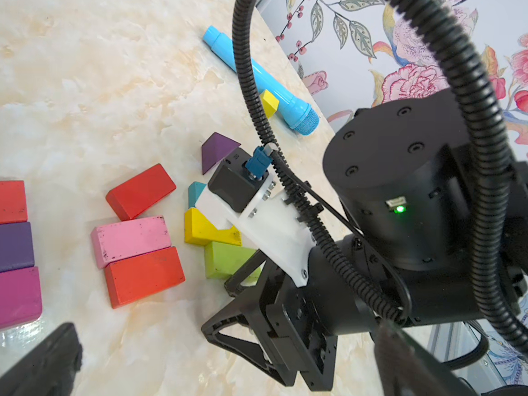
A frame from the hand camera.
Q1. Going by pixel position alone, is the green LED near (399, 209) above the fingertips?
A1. Yep.

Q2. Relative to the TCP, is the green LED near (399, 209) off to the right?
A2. Yep

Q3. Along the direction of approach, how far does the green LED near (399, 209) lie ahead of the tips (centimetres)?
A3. 4.4 centimetres ahead.

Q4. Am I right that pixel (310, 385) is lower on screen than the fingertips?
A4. Yep.

